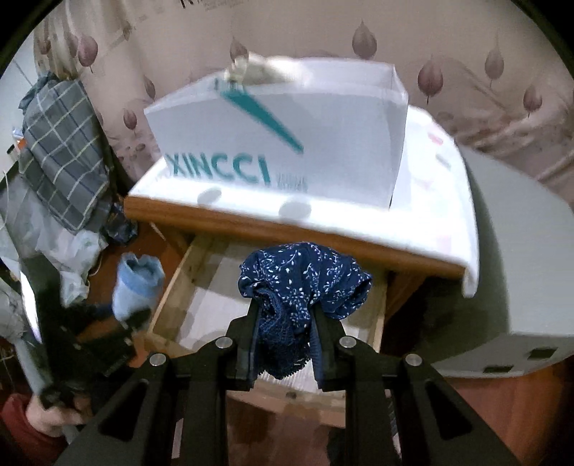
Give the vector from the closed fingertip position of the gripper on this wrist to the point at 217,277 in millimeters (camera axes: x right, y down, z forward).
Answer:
(-141, 34, 305)

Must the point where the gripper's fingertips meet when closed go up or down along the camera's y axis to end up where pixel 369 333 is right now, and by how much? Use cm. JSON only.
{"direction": "down", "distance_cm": 11.0}

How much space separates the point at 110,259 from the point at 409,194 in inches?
48.57

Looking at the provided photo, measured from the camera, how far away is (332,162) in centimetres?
17.8

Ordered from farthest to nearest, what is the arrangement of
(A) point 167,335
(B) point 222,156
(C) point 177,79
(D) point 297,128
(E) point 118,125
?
(E) point 118,125 > (C) point 177,79 > (A) point 167,335 > (B) point 222,156 > (D) point 297,128

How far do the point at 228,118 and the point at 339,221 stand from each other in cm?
14.0

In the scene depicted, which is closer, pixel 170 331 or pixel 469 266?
pixel 469 266

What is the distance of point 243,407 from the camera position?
0.476 m

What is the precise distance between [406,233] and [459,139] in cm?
44.6

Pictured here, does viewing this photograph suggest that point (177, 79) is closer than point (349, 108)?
No

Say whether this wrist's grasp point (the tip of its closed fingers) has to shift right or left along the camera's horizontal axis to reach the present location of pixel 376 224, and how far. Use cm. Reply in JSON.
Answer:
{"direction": "right", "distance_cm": 8.1}

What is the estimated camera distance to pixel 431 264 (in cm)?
16.8

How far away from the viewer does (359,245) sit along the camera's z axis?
18.7 cm

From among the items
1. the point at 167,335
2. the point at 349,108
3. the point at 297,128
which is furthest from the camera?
the point at 167,335

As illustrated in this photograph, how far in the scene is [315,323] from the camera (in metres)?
0.092

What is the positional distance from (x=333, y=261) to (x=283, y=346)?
50mm

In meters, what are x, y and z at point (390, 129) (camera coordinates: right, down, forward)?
(0.078, -0.085, 0.136)

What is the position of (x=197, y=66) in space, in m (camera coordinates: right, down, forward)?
(-0.233, -0.468, 0.409)

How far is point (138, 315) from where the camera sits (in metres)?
0.199

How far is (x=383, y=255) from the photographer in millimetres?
183

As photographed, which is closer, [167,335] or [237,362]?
[237,362]

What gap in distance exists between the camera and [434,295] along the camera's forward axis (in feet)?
1.231

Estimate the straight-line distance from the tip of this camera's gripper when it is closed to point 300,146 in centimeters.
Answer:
12.9

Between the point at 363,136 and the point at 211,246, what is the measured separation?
1.297ft

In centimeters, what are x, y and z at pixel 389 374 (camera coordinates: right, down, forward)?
(3.8, 4.8, 6.4)

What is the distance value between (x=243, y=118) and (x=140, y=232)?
3.416 feet

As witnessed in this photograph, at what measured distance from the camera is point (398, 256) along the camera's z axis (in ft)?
0.582
